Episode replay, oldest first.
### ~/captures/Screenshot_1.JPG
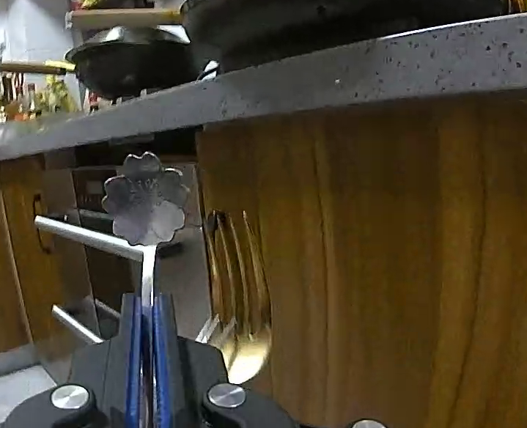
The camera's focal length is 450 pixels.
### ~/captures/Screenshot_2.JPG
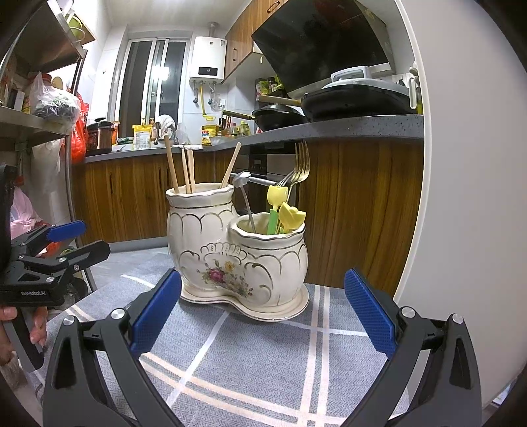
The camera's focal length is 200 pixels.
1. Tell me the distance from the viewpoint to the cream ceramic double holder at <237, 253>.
I'd say 20.1 cm.
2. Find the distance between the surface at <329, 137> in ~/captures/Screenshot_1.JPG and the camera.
Depth: 37.1 cm.
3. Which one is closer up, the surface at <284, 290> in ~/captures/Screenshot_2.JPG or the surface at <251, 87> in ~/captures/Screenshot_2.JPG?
The surface at <284, 290> in ~/captures/Screenshot_2.JPG is the nearer one.
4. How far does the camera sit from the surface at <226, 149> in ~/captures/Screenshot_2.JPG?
Its depth is about 119.8 cm.
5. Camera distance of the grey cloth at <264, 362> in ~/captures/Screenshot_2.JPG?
Roughly 16.5 cm.
